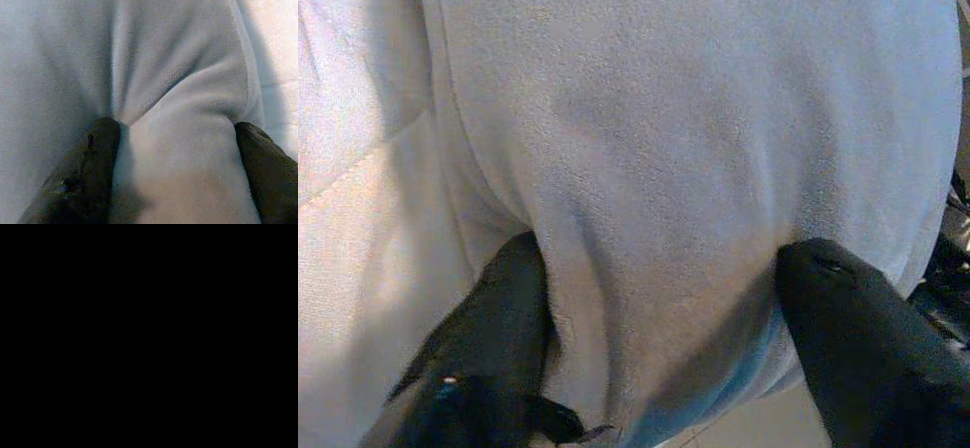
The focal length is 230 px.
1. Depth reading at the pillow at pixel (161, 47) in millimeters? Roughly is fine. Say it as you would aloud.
Ninety-seven millimetres
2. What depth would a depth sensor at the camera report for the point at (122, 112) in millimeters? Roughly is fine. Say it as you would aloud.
One hundred two millimetres
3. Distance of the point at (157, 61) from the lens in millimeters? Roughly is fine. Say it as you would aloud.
Ninety-eight millimetres
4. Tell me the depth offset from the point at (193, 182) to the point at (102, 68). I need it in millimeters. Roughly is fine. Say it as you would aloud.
Twenty-eight millimetres
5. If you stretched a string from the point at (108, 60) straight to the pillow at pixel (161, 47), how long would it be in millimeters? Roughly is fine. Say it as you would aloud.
Twenty-four millimetres
